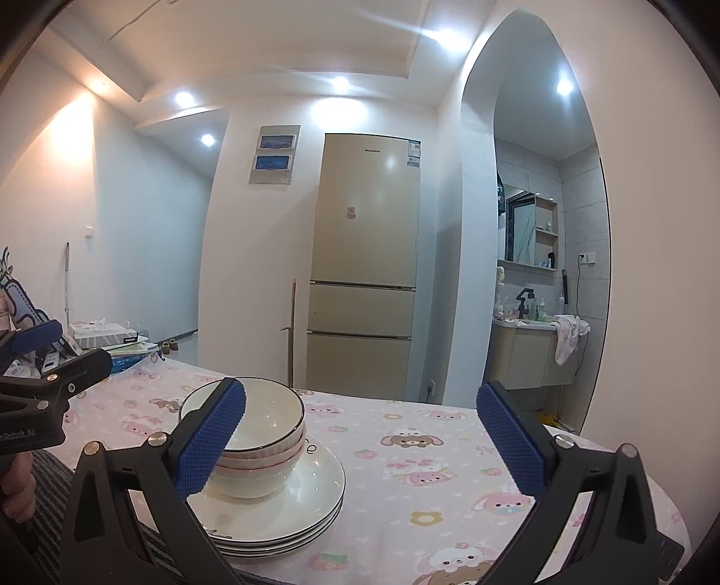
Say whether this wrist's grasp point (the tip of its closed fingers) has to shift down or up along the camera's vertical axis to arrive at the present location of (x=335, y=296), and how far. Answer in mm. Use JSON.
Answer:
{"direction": "up", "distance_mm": 57}

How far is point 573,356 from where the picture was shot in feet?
4.772

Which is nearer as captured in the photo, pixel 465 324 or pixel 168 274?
pixel 465 324

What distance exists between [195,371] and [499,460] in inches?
25.68

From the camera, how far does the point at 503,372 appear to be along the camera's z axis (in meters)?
1.467

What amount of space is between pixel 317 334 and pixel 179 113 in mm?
2450

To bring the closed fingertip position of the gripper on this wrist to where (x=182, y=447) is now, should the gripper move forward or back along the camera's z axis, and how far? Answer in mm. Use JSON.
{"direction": "back", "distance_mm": 72}

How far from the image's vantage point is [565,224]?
6.079 ft

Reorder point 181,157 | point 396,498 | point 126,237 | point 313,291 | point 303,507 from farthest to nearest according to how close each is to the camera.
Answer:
point 181,157, point 126,237, point 313,291, point 396,498, point 303,507

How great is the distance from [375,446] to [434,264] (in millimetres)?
1623

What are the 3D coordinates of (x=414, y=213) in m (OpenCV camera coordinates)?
(0.282, -0.441, 1.328)

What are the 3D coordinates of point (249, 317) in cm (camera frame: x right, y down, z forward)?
(-75.5, 12.1, 180.9)

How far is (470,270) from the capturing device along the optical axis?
1426mm

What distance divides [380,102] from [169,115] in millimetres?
1984

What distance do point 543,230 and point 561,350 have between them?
1003mm

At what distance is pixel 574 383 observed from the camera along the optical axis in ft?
5.271

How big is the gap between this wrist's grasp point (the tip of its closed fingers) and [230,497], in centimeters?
20.7

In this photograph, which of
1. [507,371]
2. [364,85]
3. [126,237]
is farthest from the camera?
[126,237]

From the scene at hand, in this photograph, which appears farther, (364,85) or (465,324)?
(364,85)

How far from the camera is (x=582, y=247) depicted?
1.652m

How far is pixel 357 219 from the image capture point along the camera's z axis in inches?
52.09

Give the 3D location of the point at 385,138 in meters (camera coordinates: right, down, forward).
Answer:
(0.146, -0.869, 1.302)

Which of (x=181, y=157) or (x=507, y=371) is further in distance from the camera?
(x=181, y=157)

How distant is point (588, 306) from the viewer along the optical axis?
5.121 feet

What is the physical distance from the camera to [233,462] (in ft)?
0.532

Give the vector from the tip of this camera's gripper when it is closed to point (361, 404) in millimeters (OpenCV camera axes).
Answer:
(4, 171, 394)

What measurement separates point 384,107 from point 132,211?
265.3 cm
